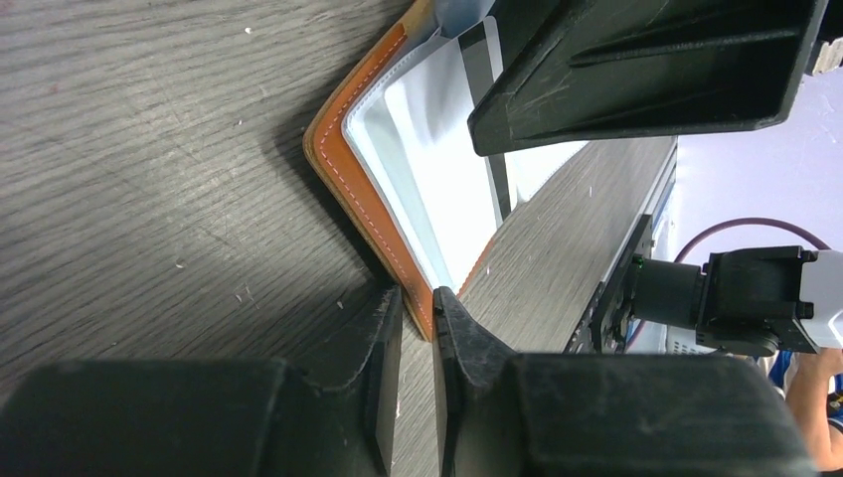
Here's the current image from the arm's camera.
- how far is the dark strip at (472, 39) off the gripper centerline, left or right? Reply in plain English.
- About 20 mm right, I think.
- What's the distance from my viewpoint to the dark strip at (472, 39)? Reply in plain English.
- About 146 mm.
